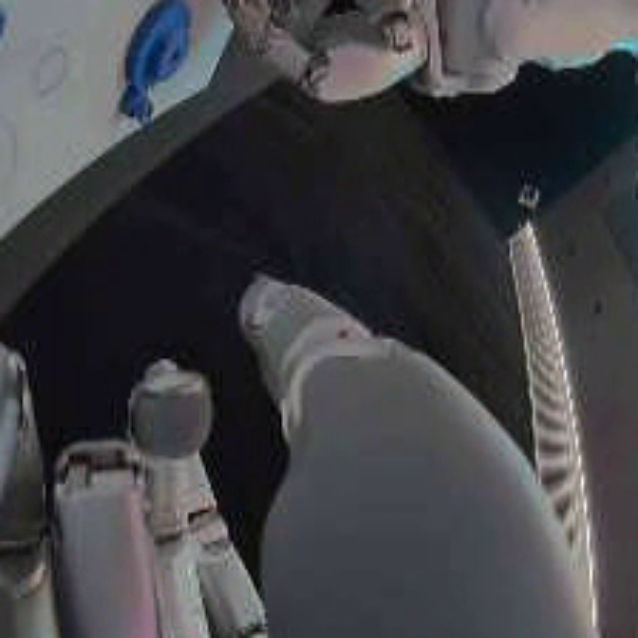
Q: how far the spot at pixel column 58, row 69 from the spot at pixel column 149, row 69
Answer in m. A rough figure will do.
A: ~0.08 m
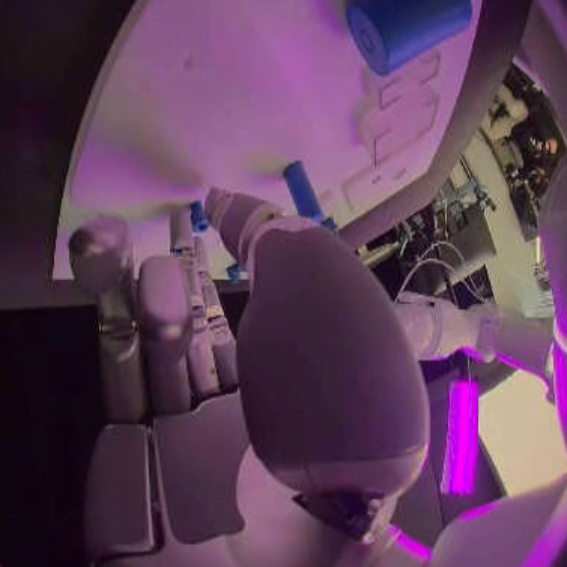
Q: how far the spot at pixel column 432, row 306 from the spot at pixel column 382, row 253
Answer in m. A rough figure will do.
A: ~1.31 m
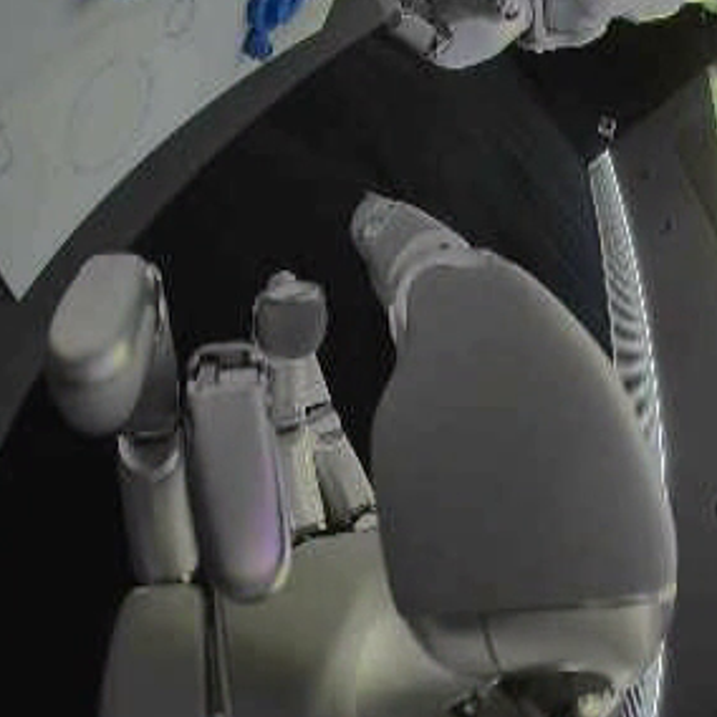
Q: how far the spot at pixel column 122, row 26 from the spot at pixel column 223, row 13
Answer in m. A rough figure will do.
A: ~0.09 m
